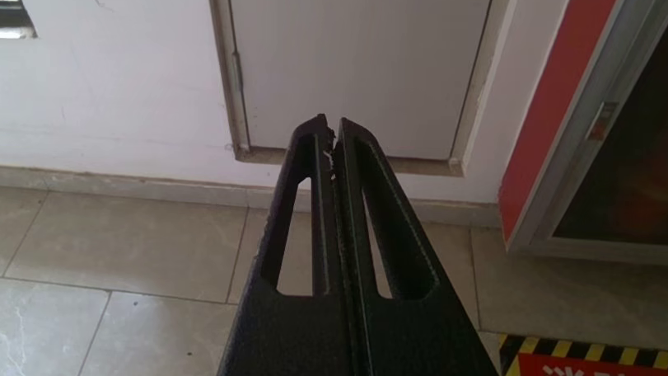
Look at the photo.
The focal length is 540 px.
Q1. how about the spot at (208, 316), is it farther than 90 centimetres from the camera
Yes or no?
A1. yes

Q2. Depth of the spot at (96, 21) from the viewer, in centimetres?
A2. 105.5 centimetres

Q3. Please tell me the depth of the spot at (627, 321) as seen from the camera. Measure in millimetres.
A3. 1304 millimetres

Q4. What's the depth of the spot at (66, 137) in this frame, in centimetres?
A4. 133.7 centimetres

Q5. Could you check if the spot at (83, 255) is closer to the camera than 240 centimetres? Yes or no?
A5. yes

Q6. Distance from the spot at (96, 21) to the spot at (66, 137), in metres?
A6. 0.410 metres

